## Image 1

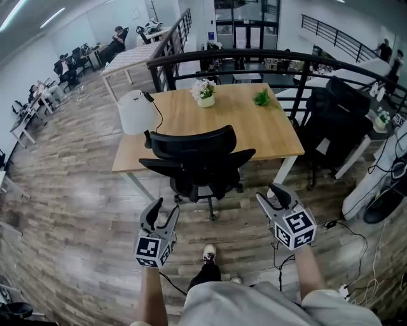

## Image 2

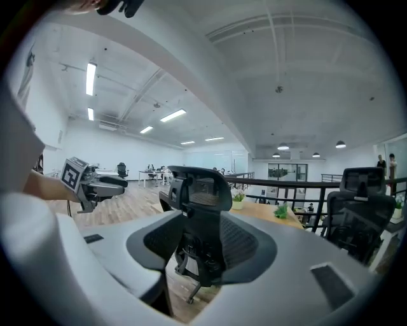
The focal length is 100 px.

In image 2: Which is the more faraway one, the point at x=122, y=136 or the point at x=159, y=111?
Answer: It would be the point at x=122, y=136.
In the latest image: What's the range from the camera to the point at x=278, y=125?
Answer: Estimated at 10 feet.
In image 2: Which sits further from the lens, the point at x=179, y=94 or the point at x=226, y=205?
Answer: That would be the point at x=179, y=94.
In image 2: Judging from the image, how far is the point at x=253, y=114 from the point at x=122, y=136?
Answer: Straight line: 21 feet.
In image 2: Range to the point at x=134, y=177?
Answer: Maybe 15 feet.
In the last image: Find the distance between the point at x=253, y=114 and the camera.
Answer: The point at x=253, y=114 sits about 10 feet away.
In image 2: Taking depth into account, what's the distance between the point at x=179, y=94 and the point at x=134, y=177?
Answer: Estimated: 16 feet.
